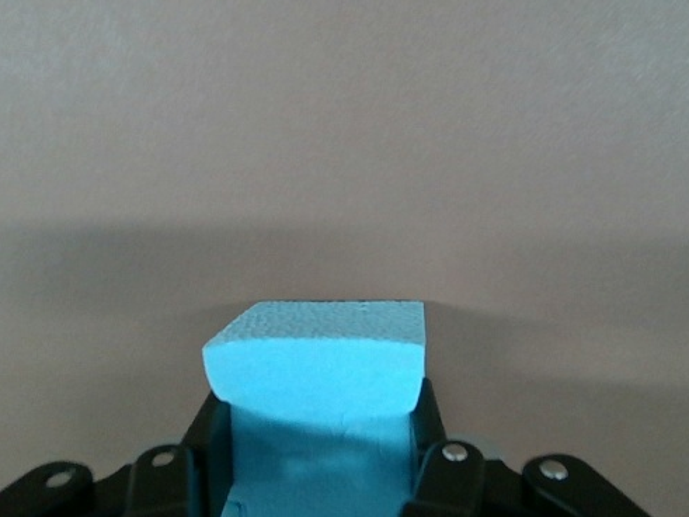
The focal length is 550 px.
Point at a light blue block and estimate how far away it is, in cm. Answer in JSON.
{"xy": [320, 378], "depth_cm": 13.7}
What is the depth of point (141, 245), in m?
0.20
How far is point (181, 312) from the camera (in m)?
0.20
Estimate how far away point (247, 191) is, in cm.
19.5
